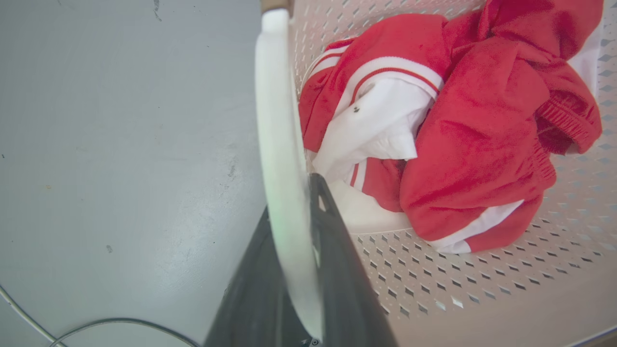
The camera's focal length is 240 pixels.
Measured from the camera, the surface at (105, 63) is 11.1 inches away.
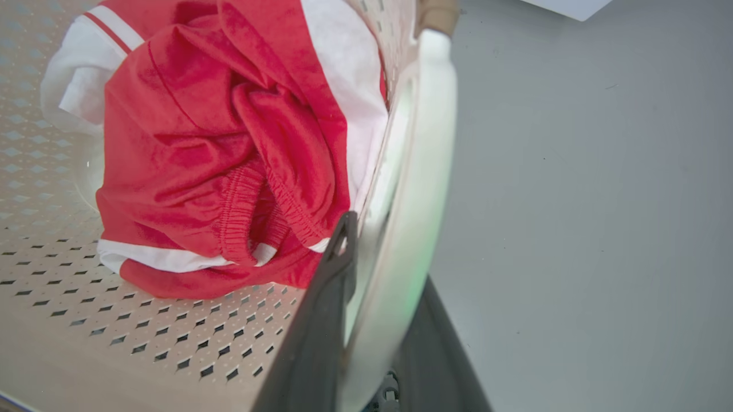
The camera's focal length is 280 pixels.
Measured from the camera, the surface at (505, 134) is 16.1 inches away.
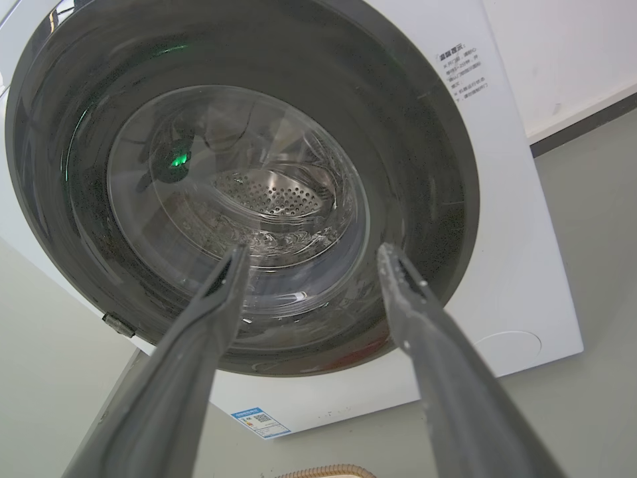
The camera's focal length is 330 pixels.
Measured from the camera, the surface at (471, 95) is 11.3 inches away.
